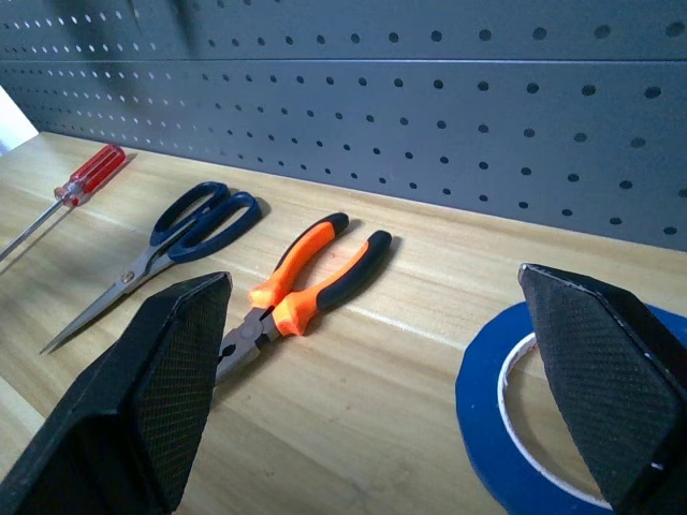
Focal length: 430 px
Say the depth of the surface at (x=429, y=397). 202 mm or so.
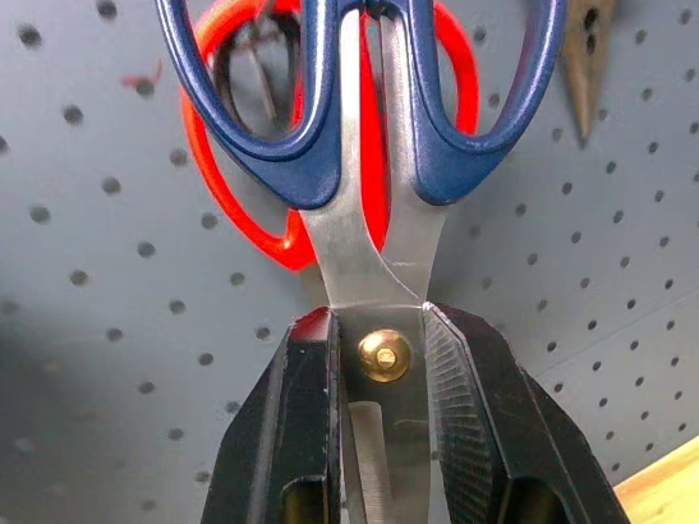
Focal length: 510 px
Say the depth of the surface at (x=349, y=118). 83 mm or so.
